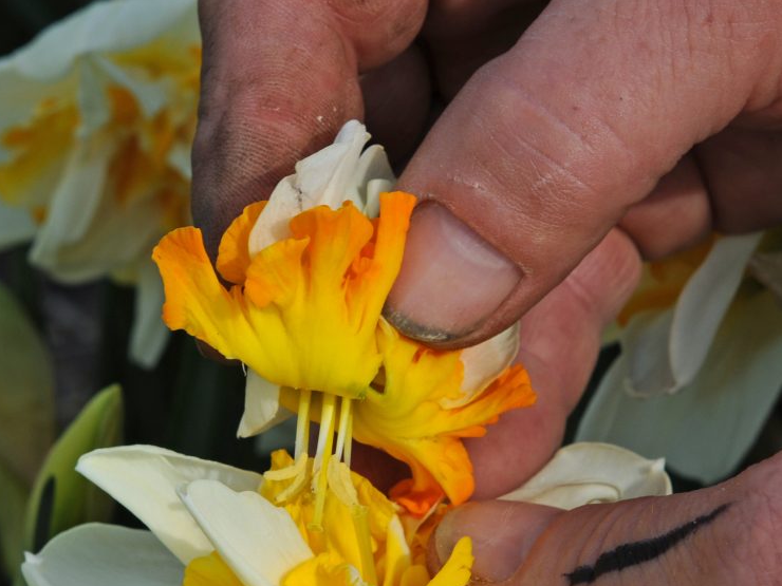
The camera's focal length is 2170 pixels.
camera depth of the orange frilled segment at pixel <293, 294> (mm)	250
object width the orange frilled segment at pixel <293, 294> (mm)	26
